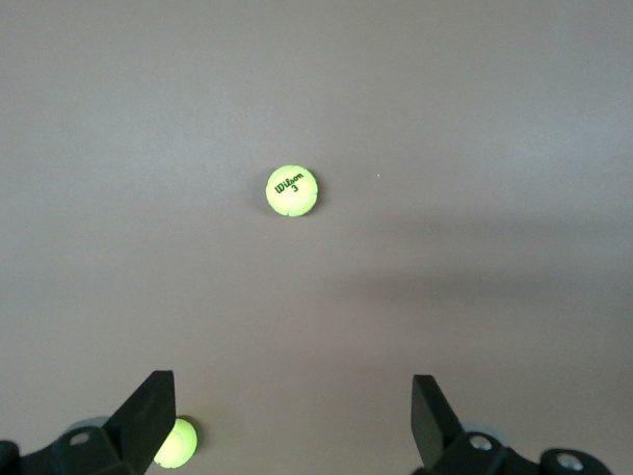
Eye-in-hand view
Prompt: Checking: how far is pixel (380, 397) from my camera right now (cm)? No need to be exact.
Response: 62 cm

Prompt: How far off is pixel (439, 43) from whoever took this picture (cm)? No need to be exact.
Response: 55 cm

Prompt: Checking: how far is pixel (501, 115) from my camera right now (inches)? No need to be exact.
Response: 22 in

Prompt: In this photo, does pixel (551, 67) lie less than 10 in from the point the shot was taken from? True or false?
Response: false

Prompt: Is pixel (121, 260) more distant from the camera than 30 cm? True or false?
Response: true

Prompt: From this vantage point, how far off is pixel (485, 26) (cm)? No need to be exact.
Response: 55 cm

